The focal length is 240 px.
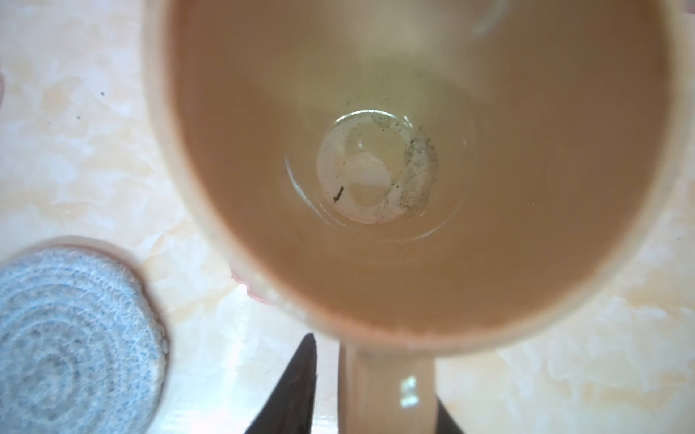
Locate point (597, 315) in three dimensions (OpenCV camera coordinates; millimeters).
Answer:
(134, 55, 132)

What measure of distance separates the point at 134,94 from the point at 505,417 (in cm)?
25.2

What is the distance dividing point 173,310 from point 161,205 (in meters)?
0.05

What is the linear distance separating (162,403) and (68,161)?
0.13 meters

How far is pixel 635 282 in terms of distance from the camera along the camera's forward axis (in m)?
0.13

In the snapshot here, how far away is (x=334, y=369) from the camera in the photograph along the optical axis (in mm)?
127

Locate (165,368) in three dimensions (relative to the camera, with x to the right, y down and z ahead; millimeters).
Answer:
(-95, 77, 124)

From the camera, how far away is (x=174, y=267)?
0.12m

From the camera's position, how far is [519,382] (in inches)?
5.11

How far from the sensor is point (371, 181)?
0.12 m

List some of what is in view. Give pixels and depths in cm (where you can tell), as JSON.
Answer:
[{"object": "handle", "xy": [387, 398], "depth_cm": 4.8}, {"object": "beige cup", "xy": [375, 113]}]

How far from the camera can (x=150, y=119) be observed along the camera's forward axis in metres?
0.12

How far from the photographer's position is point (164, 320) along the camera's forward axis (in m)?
0.12

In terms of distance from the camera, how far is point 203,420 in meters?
0.12

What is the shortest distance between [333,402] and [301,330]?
0.127 feet
